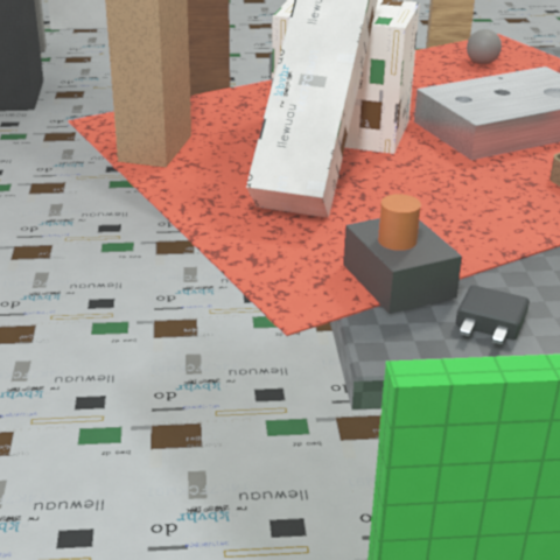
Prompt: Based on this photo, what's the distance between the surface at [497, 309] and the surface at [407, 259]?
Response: 70 mm.

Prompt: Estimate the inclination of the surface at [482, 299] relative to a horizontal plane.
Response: 0°.

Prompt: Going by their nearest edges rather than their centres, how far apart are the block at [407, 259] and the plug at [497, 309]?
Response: 7 mm.

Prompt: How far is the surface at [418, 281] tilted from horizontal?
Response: 90°.

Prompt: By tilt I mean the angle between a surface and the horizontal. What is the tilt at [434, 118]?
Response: 90°.

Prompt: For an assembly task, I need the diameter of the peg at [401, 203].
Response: 28 mm.

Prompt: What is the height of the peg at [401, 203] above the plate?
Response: 31 mm.

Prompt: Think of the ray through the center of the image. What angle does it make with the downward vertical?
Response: 58°.

